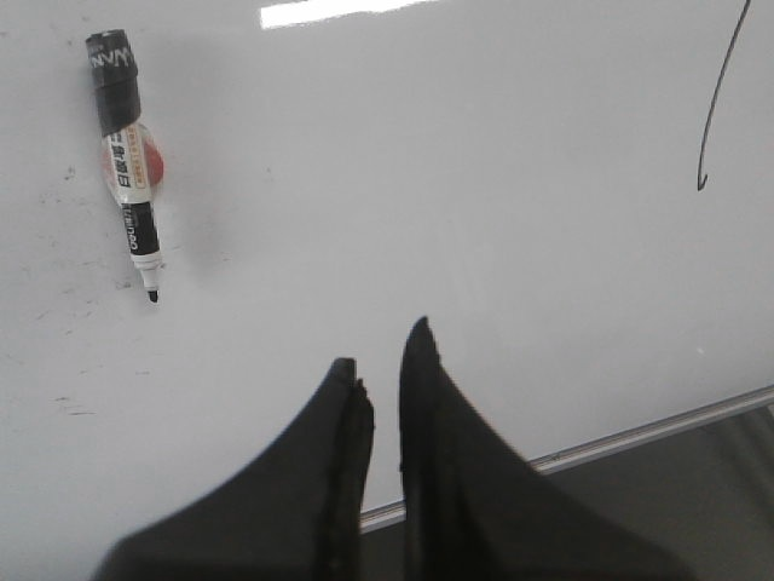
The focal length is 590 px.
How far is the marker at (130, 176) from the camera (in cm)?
29.6
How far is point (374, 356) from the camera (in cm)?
39.6
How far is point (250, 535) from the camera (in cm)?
6.1
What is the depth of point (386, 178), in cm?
35.6
